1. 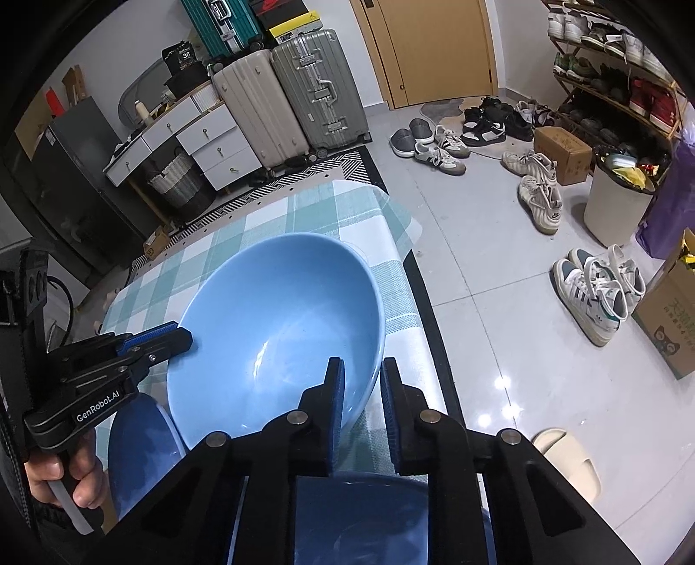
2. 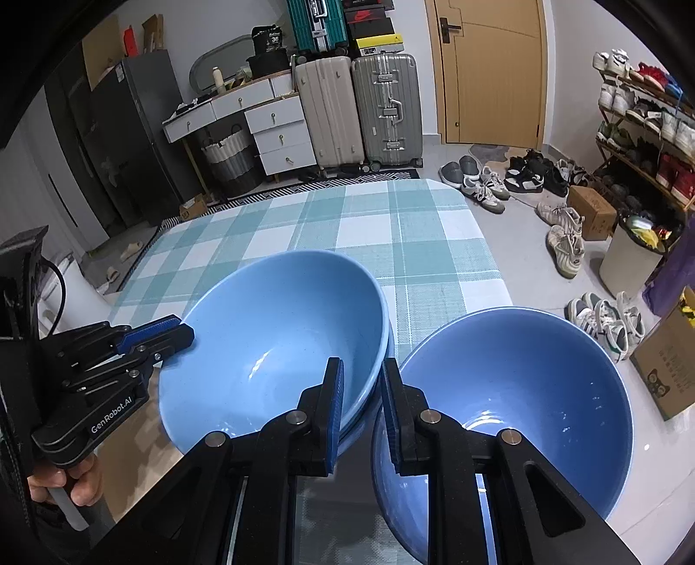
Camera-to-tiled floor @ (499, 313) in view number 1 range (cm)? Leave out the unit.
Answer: 73.7
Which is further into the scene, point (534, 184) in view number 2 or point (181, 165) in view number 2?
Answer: point (181, 165) in view number 2
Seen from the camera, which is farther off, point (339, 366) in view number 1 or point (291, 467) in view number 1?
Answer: point (339, 366) in view number 1
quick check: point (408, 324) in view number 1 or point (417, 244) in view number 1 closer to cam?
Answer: point (408, 324) in view number 1
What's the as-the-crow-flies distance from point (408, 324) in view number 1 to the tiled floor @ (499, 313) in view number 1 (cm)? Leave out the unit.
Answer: 61.8
